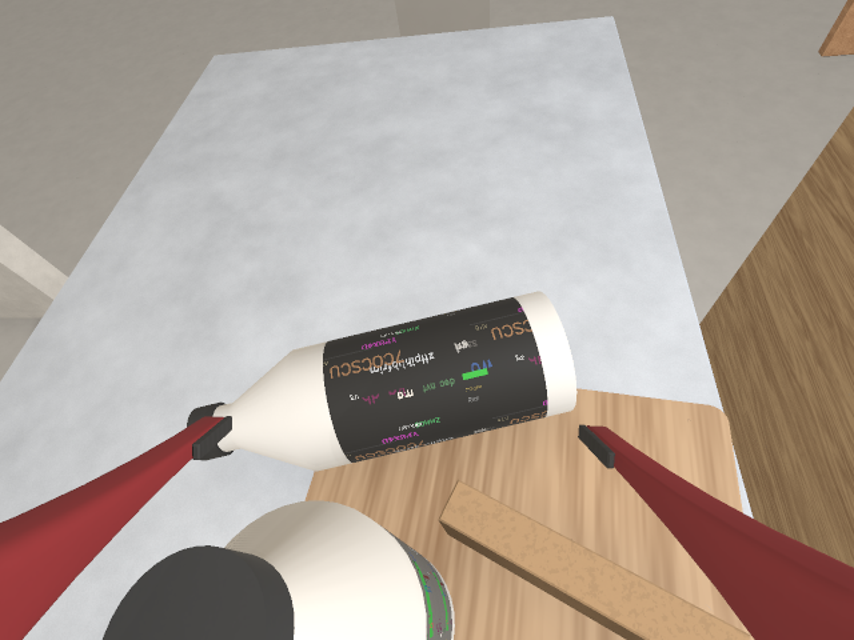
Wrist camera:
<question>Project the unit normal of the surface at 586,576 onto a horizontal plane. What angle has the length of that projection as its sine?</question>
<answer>0°</answer>
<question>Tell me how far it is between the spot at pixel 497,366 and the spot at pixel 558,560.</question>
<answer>8.6cm</answer>
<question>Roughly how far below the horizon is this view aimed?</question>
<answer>56°</answer>
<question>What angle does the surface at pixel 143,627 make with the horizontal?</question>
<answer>0°</answer>
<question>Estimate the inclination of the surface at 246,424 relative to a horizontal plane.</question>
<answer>39°</answer>
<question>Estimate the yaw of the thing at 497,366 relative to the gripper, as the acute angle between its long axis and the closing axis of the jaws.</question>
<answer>12°</answer>
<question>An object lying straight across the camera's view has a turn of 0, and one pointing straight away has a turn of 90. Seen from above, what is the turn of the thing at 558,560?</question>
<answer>29°</answer>
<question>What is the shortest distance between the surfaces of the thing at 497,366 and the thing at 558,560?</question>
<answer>2.6cm</answer>
